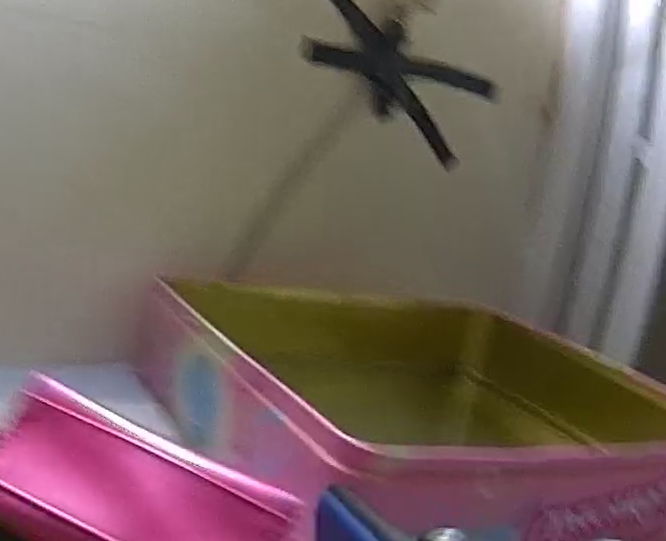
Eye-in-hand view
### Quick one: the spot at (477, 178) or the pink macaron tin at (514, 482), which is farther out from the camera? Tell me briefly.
The spot at (477, 178), by depth.

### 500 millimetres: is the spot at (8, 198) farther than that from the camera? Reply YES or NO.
NO

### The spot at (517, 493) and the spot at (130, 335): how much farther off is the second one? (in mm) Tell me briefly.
I'd say 221 millimetres.

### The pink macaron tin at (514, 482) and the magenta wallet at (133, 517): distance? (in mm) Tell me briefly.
Close to 153 millimetres.

